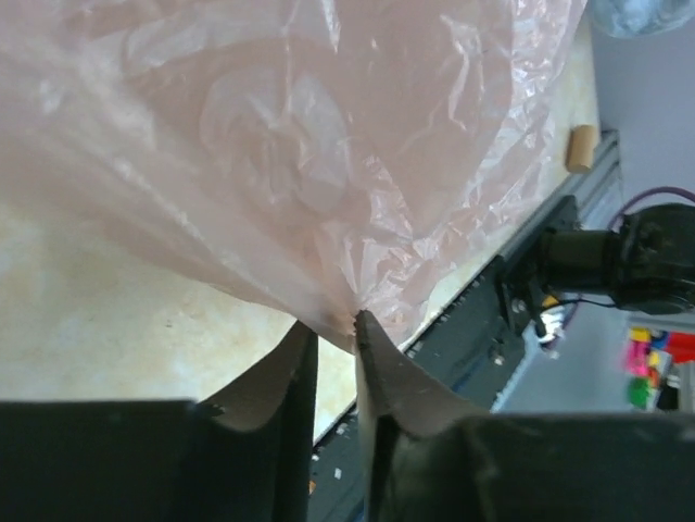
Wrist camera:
Prompt: Who's closer to the camera, the spot at (29, 353) or the spot at (553, 328)?
Response: The spot at (29, 353).

Prompt: Work out how far the spot at (599, 397) is from the camera's viewpoint.
Response: 670 mm.

Prompt: Compare the spot at (433, 485) with the spot at (409, 375): which one is closer to the camera?
Response: The spot at (433, 485).

Prompt: Between the spot at (211, 299) and the spot at (197, 45), what's closest to the camera?
Response: The spot at (197, 45).

Prompt: what is distance between the spot at (409, 375) and the spot at (553, 328)
Response: 455 mm.

